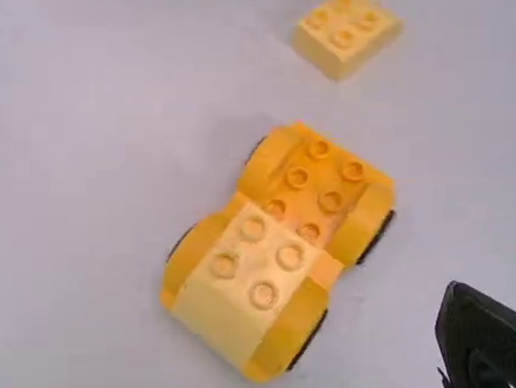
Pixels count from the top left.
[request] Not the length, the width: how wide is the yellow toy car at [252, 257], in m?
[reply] 0.052 m
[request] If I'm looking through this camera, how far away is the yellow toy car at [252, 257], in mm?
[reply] 159 mm
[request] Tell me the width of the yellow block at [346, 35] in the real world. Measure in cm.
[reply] 4.4 cm
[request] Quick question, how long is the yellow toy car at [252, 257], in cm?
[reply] 9.5 cm
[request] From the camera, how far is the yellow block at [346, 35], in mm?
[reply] 220 mm
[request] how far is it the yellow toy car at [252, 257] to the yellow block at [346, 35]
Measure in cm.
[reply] 12.1 cm
